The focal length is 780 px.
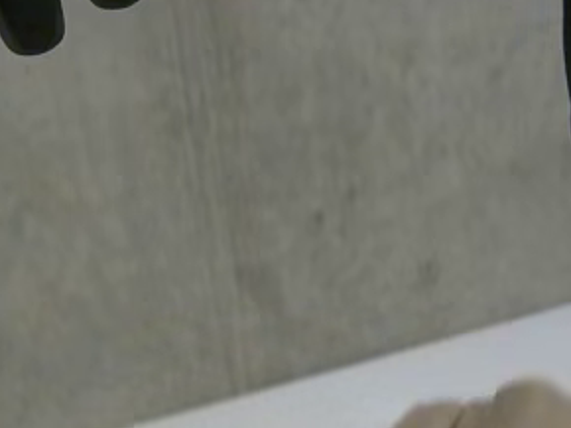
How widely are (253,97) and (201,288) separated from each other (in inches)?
6.90

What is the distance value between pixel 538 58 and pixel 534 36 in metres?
0.022

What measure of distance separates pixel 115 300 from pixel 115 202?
0.280 ft

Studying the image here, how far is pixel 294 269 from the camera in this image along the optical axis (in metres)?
0.724

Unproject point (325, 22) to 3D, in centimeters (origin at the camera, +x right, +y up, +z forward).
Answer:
(3.6, 17.0, 70.9)

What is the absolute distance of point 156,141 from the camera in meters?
0.662

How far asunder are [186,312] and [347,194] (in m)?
0.188

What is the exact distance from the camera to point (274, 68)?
0.695 meters

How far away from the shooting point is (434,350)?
0.765m

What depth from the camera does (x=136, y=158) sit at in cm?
65.7

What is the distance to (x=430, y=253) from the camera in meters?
0.778

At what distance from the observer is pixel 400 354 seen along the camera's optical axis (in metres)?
0.771

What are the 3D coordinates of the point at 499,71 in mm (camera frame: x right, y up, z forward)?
(211, 139, 783)

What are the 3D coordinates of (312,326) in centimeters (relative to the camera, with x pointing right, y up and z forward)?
(2.5, -10.8, 73.7)

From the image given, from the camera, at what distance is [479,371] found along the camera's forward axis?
69.7 centimetres

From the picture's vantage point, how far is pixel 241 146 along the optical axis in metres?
0.692

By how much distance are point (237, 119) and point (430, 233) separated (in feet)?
0.756

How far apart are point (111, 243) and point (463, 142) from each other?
0.359 m
